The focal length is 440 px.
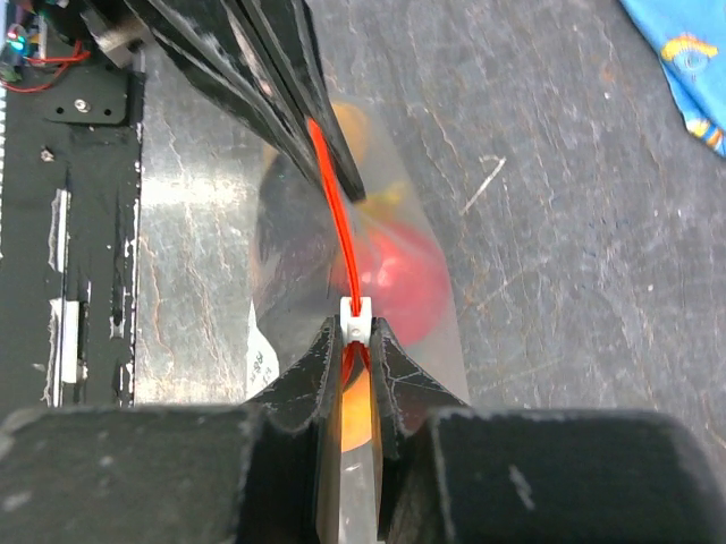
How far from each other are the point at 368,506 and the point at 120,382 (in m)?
0.383

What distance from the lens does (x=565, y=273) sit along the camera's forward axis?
0.413 meters

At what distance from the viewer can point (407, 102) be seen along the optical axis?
410mm

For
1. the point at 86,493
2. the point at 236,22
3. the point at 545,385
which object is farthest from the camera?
the point at 545,385

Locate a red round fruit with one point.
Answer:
[397,278]

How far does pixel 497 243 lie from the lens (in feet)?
1.344

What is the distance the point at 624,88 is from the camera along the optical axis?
0.426m

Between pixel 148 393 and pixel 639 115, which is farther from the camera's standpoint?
pixel 639 115

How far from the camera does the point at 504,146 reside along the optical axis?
1.359ft

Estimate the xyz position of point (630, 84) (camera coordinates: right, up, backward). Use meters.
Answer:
(0.260, 0.184, -0.426)

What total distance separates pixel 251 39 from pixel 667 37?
1.531ft

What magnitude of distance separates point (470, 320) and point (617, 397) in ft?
0.522

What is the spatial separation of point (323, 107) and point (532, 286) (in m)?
0.339

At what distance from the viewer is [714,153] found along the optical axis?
429mm

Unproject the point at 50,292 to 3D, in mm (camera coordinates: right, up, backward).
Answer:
(-268, -17, -377)

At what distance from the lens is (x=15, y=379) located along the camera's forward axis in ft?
1.217

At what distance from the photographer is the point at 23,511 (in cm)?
3.0

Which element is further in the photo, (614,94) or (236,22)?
(614,94)
